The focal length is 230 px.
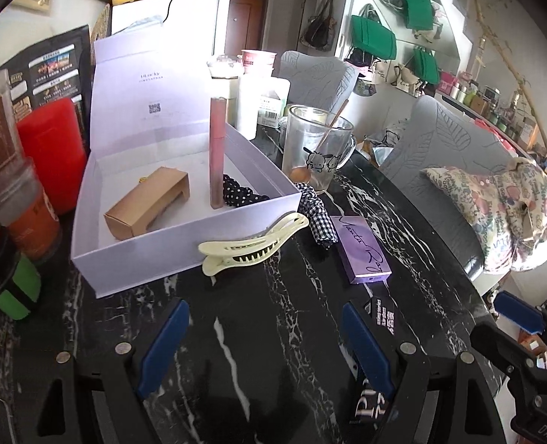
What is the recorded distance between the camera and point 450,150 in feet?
1.429

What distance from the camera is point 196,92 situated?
13.35 inches

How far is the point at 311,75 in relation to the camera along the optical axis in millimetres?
709

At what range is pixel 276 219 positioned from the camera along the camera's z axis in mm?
233

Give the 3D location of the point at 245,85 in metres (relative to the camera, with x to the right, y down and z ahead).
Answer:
(-0.047, -0.245, 0.358)

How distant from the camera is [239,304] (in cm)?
19.3

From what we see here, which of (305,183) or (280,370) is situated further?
(305,183)

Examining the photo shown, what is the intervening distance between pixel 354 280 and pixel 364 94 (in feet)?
7.135

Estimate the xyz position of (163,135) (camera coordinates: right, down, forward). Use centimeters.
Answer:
(-16.9, -13.7, 31.3)

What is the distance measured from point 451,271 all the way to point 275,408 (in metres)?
0.304

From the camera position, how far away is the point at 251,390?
13.9 centimetres

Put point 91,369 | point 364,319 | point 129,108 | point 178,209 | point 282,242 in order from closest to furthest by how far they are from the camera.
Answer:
1. point 91,369
2. point 364,319
3. point 282,242
4. point 178,209
5. point 129,108

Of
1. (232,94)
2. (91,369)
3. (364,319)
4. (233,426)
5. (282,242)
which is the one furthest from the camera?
(232,94)

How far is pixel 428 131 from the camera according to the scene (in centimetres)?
47.7

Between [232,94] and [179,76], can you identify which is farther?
[232,94]

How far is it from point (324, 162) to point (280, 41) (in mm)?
3397

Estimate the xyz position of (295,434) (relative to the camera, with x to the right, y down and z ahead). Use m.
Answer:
(0.019, 0.155, 0.115)

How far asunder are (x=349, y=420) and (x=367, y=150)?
2.046 meters

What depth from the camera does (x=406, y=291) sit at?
22.8 cm

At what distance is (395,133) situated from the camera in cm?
173.5

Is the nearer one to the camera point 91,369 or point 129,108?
point 91,369

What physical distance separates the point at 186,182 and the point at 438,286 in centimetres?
34.8

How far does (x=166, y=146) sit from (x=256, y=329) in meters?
0.302
